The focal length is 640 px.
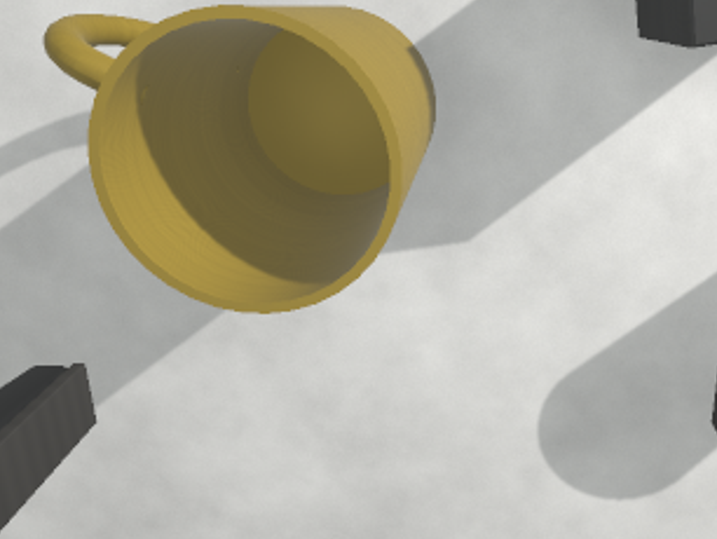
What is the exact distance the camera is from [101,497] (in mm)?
367

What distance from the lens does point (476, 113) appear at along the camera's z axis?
9.91 inches

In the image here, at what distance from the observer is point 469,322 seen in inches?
11.39

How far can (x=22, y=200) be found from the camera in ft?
1.01

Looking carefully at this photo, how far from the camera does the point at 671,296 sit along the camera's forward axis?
0.871ft

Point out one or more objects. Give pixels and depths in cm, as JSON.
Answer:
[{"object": "mug", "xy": [251, 144], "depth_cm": 26.5}]
